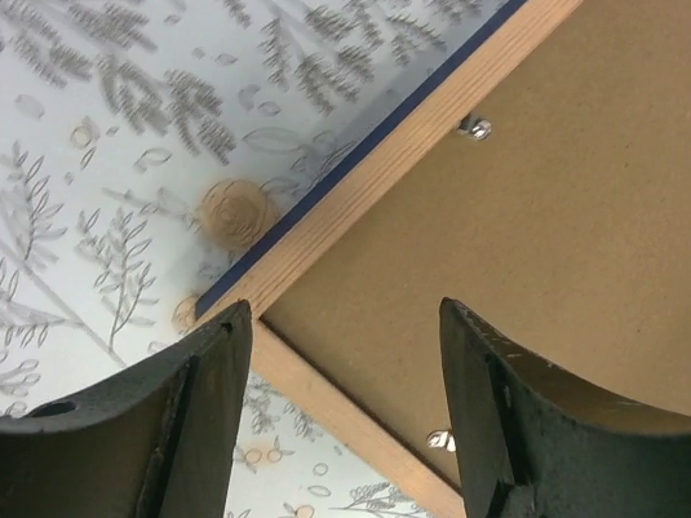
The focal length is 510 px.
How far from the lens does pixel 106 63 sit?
0.16m

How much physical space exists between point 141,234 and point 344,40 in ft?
0.33

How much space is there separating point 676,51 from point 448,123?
118 mm

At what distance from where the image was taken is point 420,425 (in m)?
0.23

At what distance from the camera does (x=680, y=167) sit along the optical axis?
232 millimetres

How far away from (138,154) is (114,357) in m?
0.07

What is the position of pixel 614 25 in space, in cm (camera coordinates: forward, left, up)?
(20.3, -11.1, 9.6)

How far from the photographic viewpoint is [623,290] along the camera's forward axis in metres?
0.25

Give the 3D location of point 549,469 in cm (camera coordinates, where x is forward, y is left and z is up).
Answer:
(7.1, -2.9, -3.0)

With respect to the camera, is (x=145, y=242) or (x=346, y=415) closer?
(x=145, y=242)

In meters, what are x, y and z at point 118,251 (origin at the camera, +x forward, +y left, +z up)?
(0.177, 0.079, 0.003)

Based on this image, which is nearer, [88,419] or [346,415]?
[88,419]

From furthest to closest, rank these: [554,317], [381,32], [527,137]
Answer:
[554,317], [527,137], [381,32]

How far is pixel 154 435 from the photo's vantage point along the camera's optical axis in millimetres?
78

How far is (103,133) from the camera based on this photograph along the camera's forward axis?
0.17m

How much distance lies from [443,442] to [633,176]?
148mm

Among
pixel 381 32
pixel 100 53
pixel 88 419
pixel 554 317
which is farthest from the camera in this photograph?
pixel 554 317

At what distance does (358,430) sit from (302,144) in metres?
0.11

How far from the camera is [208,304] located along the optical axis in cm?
18.1

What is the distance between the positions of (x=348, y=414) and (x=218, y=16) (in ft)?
0.50

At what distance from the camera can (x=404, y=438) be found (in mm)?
226

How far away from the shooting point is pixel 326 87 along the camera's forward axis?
7.16 inches

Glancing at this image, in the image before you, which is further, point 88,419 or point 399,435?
point 399,435
